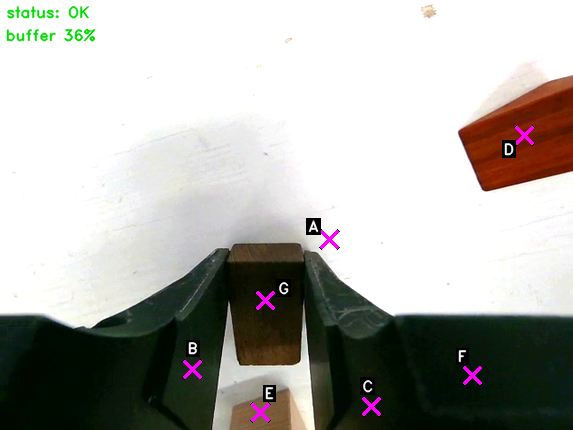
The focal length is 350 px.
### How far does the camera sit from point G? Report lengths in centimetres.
I'd say 14.0 cm.

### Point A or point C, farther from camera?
Point A, by depth.

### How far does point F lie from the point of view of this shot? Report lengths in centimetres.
Its depth is about 3.0 cm.

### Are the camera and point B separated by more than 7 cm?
Yes.

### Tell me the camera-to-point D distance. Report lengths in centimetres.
Its depth is about 13.0 cm.

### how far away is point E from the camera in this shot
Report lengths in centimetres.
Around 15.8 cm.

